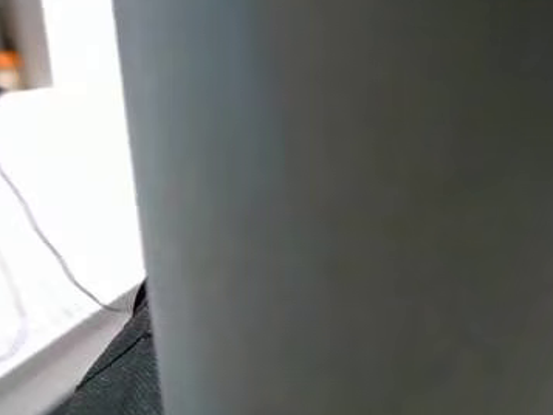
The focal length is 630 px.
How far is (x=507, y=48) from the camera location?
0.131ft

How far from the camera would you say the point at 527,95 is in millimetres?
41

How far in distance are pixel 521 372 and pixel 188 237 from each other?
2.7cm

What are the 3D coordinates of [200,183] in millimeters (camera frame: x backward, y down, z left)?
(-47, -2, 6)

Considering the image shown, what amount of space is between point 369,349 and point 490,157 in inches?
0.67

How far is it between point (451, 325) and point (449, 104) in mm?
16

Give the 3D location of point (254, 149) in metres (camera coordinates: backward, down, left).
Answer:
(-0.045, -0.004, 0.001)

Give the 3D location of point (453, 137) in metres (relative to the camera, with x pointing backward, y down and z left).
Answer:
(-0.042, -0.005, -0.012)

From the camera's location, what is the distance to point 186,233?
49 millimetres

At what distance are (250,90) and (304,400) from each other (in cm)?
2.4

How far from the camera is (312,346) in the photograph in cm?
4.9

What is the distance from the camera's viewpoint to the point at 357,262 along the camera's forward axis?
0.149ft

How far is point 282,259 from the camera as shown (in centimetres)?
4.7

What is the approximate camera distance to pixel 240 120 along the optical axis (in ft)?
0.14

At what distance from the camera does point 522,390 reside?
0.155 feet

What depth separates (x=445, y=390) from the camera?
47 mm
